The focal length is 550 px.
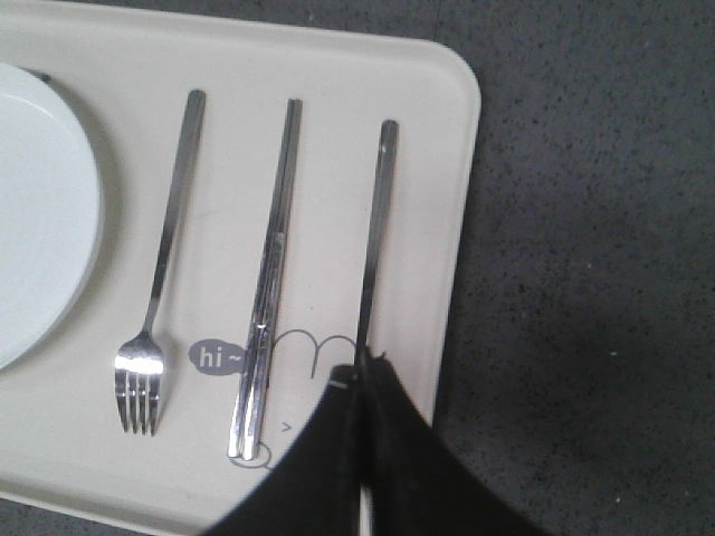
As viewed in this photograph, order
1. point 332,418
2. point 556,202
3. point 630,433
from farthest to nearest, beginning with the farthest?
point 556,202
point 630,433
point 332,418

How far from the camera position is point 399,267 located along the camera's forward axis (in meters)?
0.284

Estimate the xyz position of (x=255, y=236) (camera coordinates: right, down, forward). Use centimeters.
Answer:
(-5.3, -1.0, 29.5)

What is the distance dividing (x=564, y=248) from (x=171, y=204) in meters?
0.209

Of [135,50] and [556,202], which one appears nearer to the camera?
[556,202]

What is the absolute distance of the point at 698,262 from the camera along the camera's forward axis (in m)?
0.271

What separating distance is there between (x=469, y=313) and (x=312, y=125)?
132 mm

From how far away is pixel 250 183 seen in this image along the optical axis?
0.300m

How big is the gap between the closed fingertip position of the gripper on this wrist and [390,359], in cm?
16.1

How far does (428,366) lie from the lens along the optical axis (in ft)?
0.895

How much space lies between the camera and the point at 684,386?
10.29 inches

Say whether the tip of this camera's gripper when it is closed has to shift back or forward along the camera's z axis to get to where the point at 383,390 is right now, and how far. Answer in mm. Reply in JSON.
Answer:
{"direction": "back", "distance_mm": 18}

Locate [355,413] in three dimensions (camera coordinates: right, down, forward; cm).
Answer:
(0.0, 2.6, 9.1)

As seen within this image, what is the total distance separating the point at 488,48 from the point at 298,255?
152mm

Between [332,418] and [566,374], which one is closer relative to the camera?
[332,418]

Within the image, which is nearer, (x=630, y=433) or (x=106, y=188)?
(x=630, y=433)

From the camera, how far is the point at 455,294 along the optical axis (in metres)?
0.280

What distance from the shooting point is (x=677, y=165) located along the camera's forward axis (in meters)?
0.280

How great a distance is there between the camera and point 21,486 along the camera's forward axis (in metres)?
0.283

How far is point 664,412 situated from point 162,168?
28.3 cm

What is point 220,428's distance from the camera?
279mm

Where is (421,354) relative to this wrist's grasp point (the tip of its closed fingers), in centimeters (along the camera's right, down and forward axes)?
(3.1, 1.8, 15.8)

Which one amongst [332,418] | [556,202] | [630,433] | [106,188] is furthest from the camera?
[106,188]

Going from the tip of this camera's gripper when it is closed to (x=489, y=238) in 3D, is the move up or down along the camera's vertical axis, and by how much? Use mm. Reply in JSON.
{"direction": "up", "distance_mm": 41}

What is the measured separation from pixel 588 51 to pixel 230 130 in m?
0.197

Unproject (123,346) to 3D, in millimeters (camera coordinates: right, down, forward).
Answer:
(-115, 46, 276)

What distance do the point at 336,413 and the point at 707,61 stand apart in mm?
300
